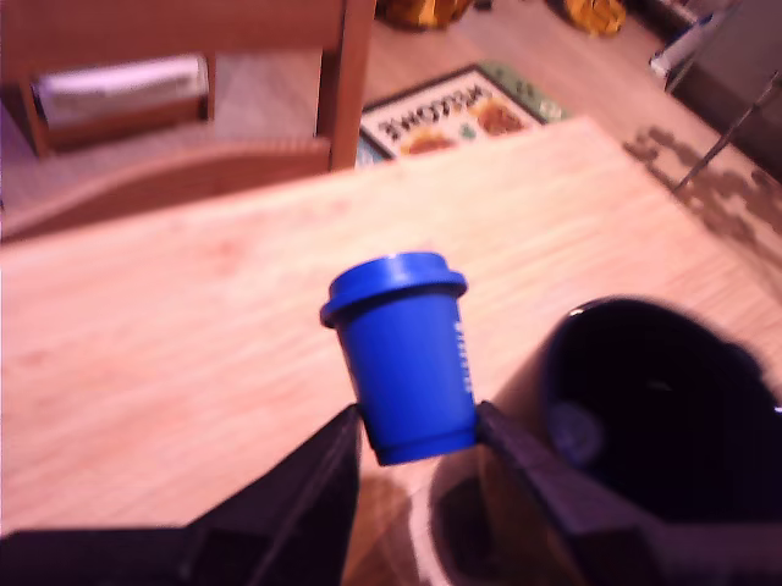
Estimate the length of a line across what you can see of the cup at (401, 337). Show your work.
Physical size ≈ 4.3 cm
Opposite edges: (384, 258), (427, 456)
Size in the image = sqrt((427 - 384)^2 + (456 - 258)^2) = 203 px
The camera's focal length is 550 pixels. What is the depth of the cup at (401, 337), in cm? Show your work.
Depth = focal length * physical size / size in the image = 550 * 4.3 / 203 = 11.7 cm
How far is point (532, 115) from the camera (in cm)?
177.0
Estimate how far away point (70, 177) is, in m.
1.138
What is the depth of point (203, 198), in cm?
46.7
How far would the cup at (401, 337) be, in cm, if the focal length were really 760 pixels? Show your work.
Depth = focal length * physical size / size in the image = 760 * 4.3 / 203 = 16.1 cm
